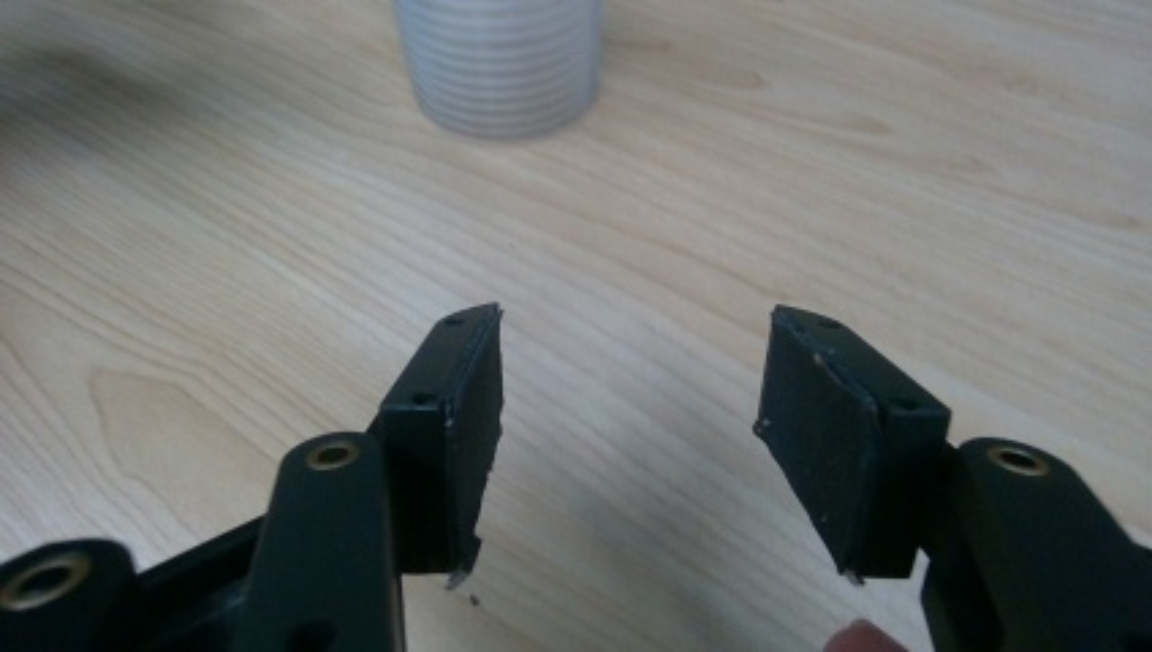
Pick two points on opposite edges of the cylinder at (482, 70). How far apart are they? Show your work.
Real size ≈ 6.7 cm
Edges: (408, 70), (599, 70)
Apparent size = 599 - 408 = 191 px
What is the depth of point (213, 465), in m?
0.144
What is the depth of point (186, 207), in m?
0.190
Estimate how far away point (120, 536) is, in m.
0.134
